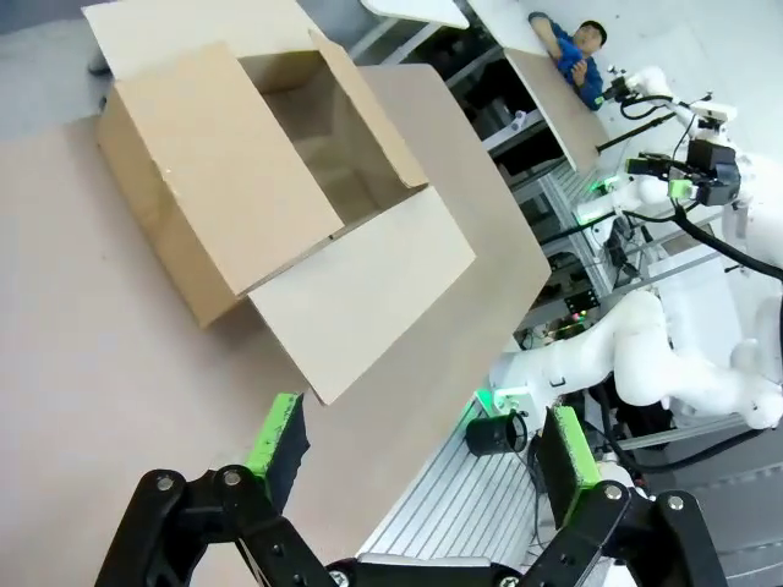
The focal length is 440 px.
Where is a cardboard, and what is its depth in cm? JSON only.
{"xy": [340, 306], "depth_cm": 42.9}
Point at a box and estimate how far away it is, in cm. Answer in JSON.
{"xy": [246, 164], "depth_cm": 38.3}
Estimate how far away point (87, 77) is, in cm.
118.4
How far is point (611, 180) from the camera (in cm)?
227.2
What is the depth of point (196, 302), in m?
0.418
